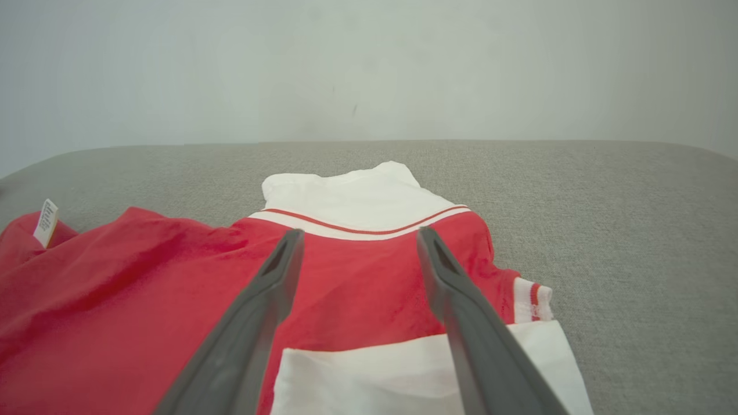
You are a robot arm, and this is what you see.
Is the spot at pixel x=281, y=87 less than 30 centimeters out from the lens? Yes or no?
no
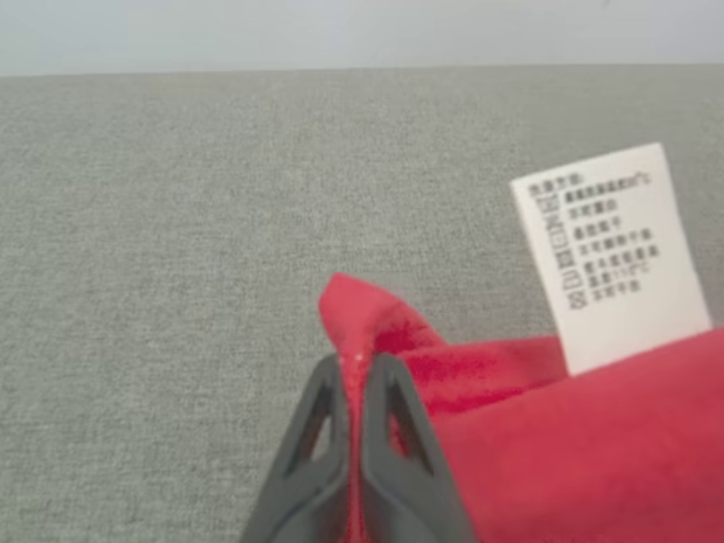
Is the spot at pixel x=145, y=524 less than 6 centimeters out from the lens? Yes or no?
no
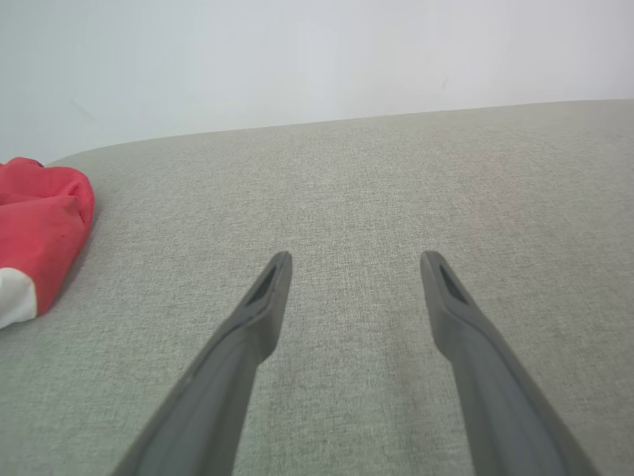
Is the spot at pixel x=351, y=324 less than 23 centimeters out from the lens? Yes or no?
yes
